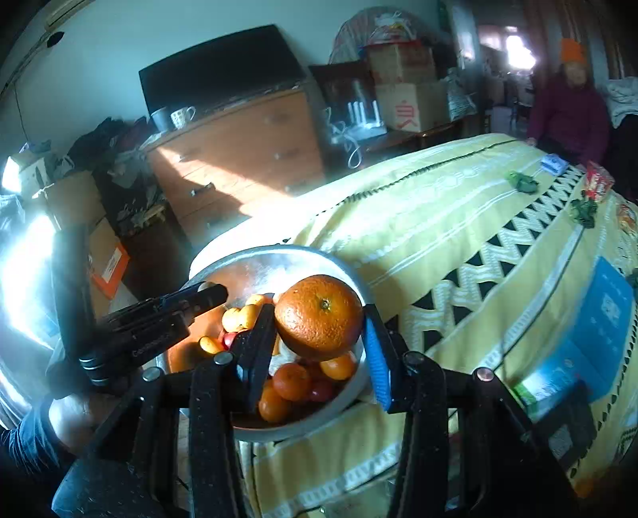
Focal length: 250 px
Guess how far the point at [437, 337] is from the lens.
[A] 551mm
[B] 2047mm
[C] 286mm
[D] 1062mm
[C] 286mm

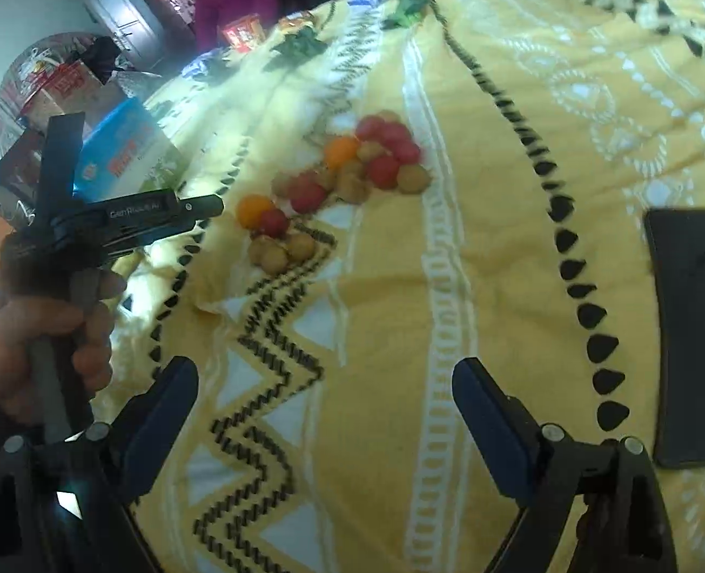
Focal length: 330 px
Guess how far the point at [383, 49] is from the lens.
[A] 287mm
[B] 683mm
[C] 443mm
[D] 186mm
[C] 443mm

